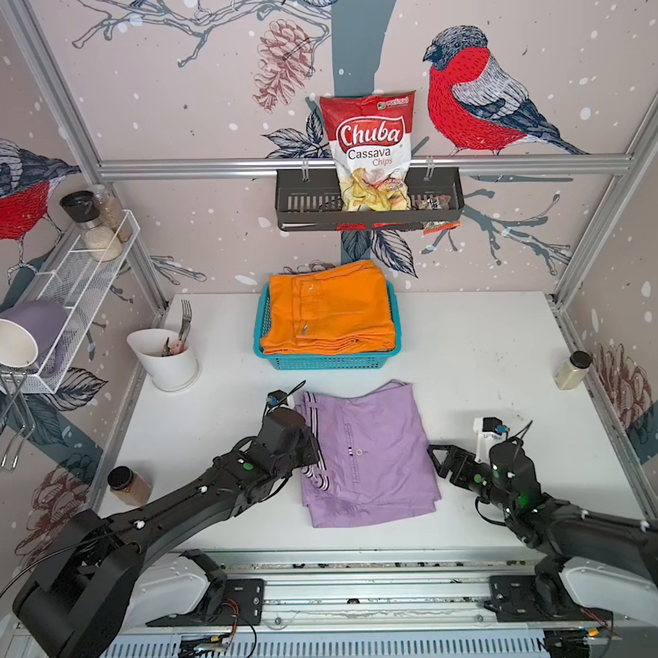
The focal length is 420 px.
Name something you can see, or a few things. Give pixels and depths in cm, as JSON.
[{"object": "purple white cup", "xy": [23, 336], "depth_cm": 61.7}, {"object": "black lid jar on shelf", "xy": [85, 206], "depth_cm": 79.2}, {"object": "silver metal fork", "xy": [184, 327], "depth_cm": 103.2}, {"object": "glass jar on shelf", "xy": [110, 208], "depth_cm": 86.5}, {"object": "Chuba cassava chips bag", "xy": [369, 133], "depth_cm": 81.4}, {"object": "white utensil holder cup", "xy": [169, 359], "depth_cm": 96.0}]
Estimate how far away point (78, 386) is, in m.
0.92
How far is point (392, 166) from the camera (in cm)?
86.3
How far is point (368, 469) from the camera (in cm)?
88.7
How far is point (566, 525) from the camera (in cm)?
59.7
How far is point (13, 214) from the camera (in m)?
0.75
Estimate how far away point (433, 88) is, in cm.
86.7
